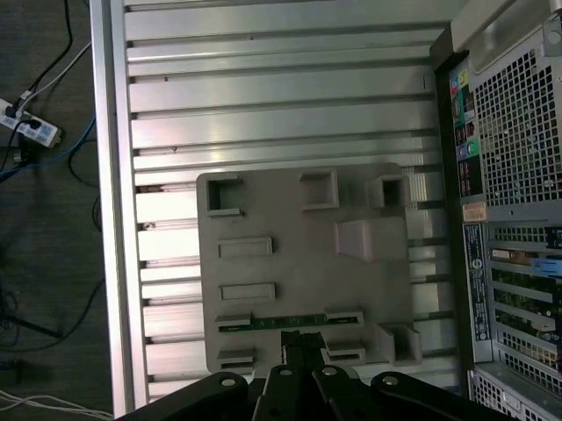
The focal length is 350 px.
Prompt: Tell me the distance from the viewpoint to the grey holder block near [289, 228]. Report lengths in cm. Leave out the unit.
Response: 36.1

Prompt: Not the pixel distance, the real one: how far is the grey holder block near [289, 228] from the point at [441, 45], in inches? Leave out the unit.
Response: 9.4

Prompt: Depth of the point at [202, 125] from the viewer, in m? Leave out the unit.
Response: 0.372

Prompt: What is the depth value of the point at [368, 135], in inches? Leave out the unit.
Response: 14.9

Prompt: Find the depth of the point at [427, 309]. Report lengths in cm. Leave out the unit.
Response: 36.9

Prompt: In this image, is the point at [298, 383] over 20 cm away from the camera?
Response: No

